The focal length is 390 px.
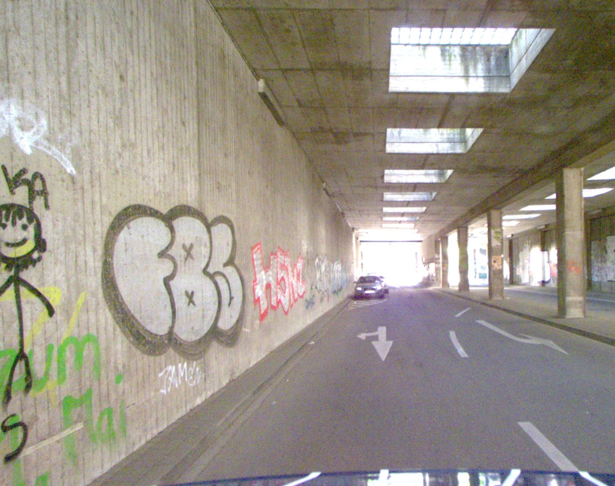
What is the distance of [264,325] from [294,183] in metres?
4.16

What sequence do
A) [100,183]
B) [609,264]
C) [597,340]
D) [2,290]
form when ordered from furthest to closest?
[609,264], [597,340], [100,183], [2,290]

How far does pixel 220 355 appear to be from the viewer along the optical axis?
528cm

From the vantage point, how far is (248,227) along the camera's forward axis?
6.68 meters

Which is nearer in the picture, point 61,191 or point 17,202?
point 17,202

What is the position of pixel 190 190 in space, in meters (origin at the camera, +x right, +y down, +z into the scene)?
(-1.23, -0.56, 4.75)

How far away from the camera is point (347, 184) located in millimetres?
14840

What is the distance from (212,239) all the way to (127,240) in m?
1.69

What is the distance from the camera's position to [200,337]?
4830 millimetres

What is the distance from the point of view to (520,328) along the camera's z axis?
9318mm

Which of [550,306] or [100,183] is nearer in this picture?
[100,183]

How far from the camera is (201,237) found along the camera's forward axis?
4.98m

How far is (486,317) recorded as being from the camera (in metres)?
11.8

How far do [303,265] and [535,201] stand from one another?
42.6 feet

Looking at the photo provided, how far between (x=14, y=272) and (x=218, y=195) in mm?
3060

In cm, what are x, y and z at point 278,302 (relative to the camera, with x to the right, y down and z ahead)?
(-51, 124, 818)

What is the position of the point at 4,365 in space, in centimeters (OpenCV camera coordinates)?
(-167, 71, 255)

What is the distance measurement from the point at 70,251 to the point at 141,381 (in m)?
1.32

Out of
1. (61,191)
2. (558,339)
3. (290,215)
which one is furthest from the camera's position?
(290,215)

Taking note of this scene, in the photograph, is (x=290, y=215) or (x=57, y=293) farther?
(x=290, y=215)

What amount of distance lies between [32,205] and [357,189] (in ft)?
44.2

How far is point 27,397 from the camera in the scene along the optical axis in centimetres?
265

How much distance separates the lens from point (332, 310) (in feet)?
53.0
